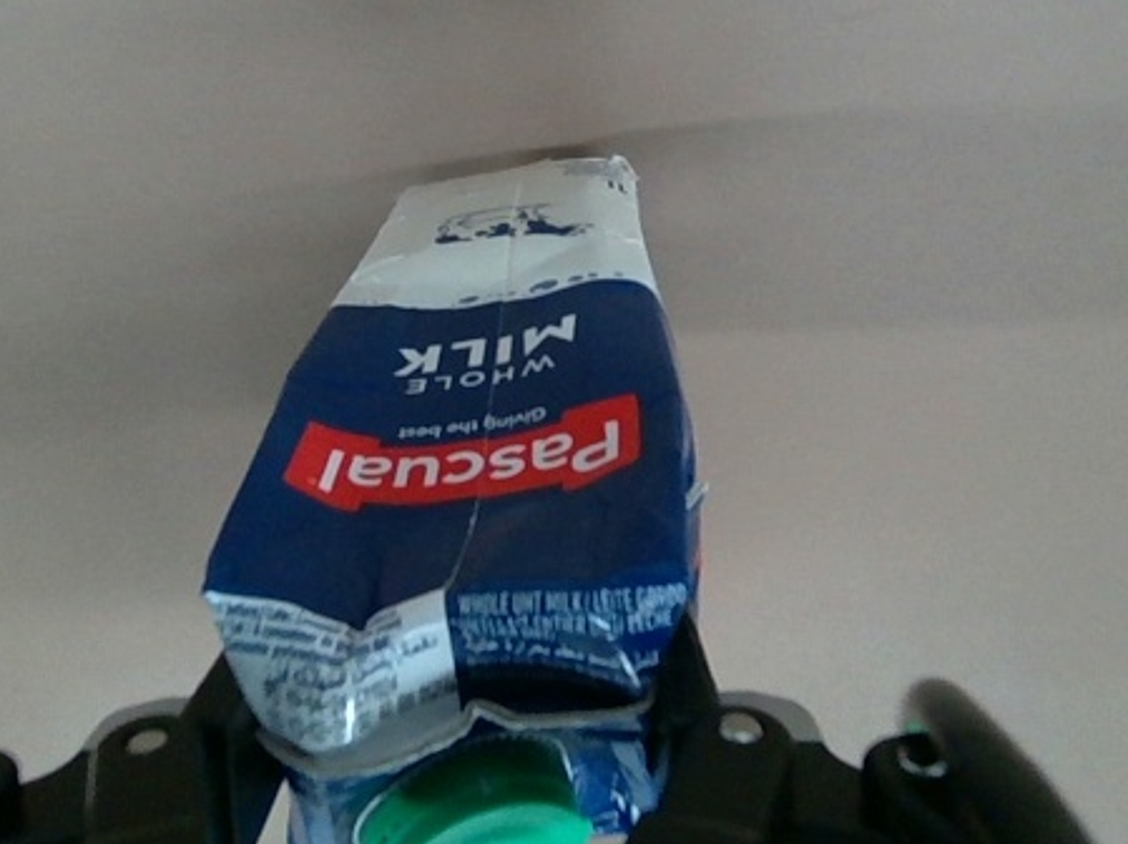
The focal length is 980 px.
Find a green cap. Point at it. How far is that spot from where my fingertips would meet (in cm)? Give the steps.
Where the fingertips would meet: at (469, 636), depth ≈ 16.4 cm
Green cap: at (491, 812), depth ≈ 12.0 cm
Ahead = object depth − fingertip depth = 12.0 − 16.4 = -4.4 cm
Right of the fingertips ≈ 0.6 cm
Down from the fingertips ≈ 0.6 cm
Distance = √(ahead² + right² + down²) = √((-4.4)² + 0.6² + 0.6²) = 4.5 cm
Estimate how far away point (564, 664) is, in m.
0.12
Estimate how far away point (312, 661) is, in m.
0.12
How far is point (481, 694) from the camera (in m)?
0.12
